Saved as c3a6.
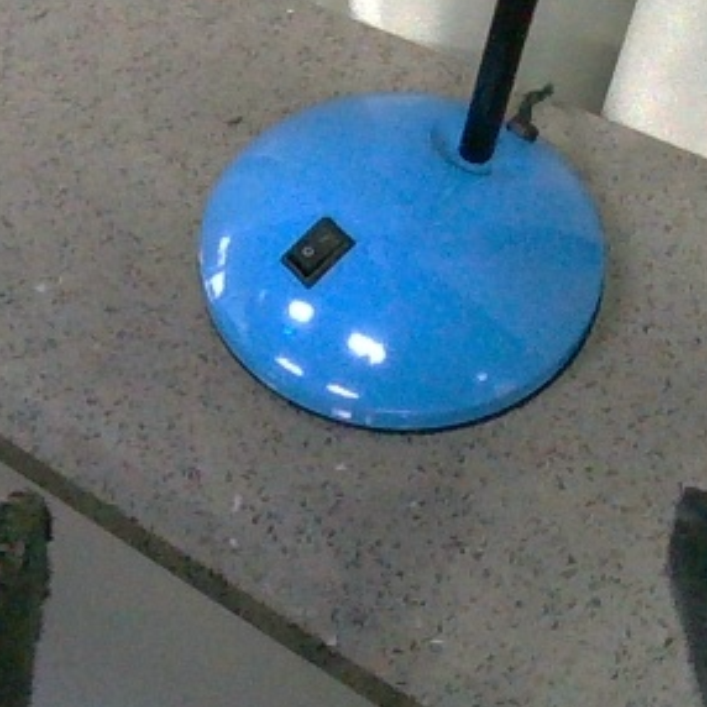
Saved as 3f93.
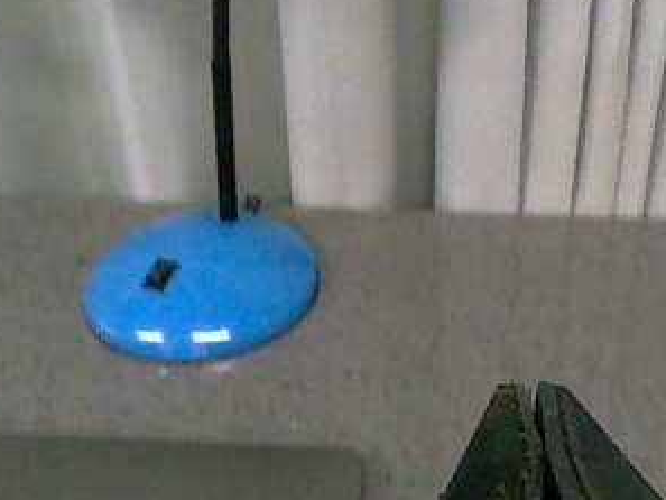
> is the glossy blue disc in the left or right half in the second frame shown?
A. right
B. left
B.
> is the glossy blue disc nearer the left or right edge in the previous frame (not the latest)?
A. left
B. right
B.
